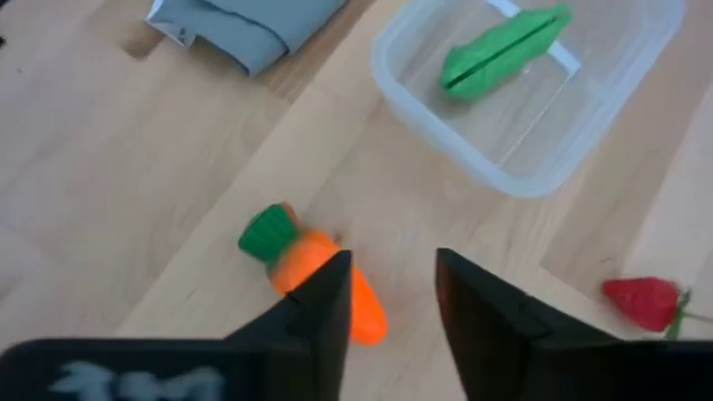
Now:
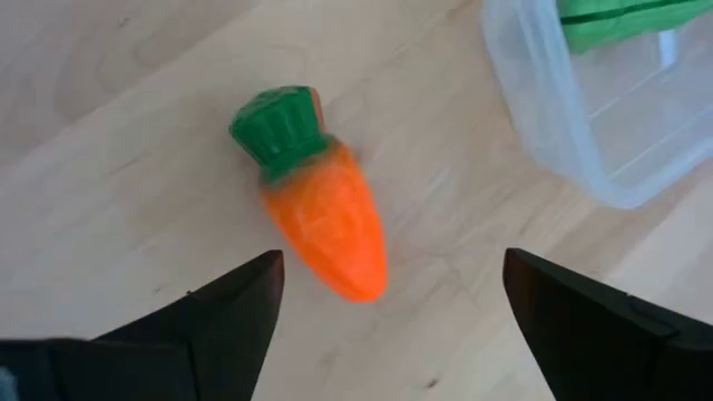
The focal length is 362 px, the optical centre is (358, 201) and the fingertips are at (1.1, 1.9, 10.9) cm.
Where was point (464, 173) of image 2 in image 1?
[432, 217]
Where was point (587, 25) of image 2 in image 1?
[462, 82]
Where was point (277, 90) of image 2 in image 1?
[260, 211]
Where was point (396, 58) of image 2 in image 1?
[345, 158]
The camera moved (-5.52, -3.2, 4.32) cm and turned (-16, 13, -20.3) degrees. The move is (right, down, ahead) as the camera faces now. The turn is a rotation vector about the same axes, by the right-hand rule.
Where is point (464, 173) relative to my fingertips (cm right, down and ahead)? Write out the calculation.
Same point in image 1: (432, 217)
Lens distortion: small
Without the rotation = (432, 217) rotated by (16, -13, 20.3) degrees = (359, 127)
Disparity in x = 359 − 464 = -105 px
Pixels from centre = 359 − 358 = 1 px
Depth = (focal length × move right − pixels from centre × move ahead) ÷ disparity = (362 × (-5.52) − 1 × 4.32) ÷ (-105) = (-1998.24 − 4.32) ÷ (-105) = -2002.56 ÷ (-105) = 19.1 cm
Right of the camera = (x − centre x) × depth ÷ focal length = (464 − 358) × 19.1 ÷ 362 = 5.6 cm
Down from the camera = (y − centre y) × depth ÷ focal length = (173 − 201) × 19.1 ÷ 362 = -1.5 cm
Offset = (right, down, depth) − fingertips = (5.6, -1.5, 19.1) − (1.1, 1.9, 10.9) = (4.5, -3.4, 8.2) cm
Between the fingers? no
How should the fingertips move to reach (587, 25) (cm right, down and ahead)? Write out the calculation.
Same point in image 1: (462, 82)
Lens distortion: small
Without the rotation = (462, 82) rotated by (16, -13, 20.3) degrees = (441, 3)
Disparity in x = 441 − 587 = -146 px
Pixels from centre = 441 − 358 = 83 px
Depth = (focal length × move right − pixels from centre × move ahead) ÷ disparity = (362 × (-5.52) − 83 × 4.32) ÷ (-146) = (-1998.24 − 358.56) ÷ (-146) = -2356.8 ÷ (-146) = 16.1 cm
Right of the camera ≈ 10.3 cm
Down from the camera ≈ -8.0 cm
Offset = (right, down, depth) − fingertips = (10.3, -8.0, 16.1) − (1.1, 1.9, 10.9) = (9.2, -9.9, 5.2) cm
Between the fingers? no
